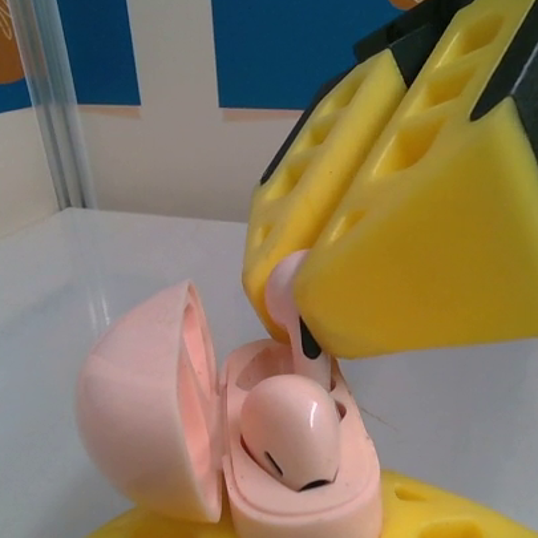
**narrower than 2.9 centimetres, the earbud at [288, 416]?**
yes

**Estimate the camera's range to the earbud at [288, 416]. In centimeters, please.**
7.0 centimetres

